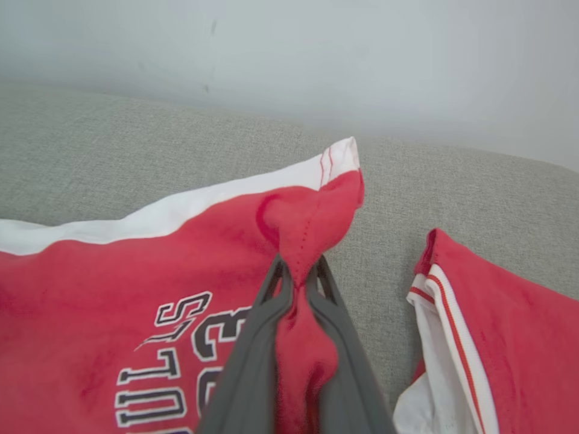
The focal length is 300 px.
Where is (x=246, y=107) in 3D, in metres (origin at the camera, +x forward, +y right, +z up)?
(0.464, -0.067, 0.170)

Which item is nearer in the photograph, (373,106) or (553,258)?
(553,258)

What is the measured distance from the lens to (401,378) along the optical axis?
0.177 metres

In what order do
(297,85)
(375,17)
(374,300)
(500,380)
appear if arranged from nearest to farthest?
(500,380), (374,300), (375,17), (297,85)

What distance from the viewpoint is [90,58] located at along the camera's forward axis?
440mm

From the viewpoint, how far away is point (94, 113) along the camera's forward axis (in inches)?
11.21

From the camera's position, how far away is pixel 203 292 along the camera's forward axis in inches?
6.65

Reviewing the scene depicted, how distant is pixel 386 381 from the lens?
17.7 centimetres

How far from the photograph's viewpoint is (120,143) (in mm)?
262

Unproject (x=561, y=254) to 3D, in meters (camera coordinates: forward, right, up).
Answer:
(0.235, 0.230, -0.032)

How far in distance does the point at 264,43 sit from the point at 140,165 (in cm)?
23.1

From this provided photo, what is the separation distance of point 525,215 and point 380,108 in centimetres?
23.8

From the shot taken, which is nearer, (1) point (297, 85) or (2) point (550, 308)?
(2) point (550, 308)

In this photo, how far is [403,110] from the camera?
1.345 ft

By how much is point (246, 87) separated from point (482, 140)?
1.163 feet

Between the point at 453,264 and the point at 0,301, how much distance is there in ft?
0.871

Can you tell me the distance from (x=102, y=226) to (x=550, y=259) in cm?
34.2

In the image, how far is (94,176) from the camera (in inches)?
9.47

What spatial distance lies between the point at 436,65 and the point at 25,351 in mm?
445

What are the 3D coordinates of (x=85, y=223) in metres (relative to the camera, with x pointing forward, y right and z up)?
(0.203, -0.137, -0.004)

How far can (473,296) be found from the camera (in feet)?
0.569

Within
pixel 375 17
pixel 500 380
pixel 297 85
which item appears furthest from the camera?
pixel 297 85

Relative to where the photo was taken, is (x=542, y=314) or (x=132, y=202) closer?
(x=542, y=314)
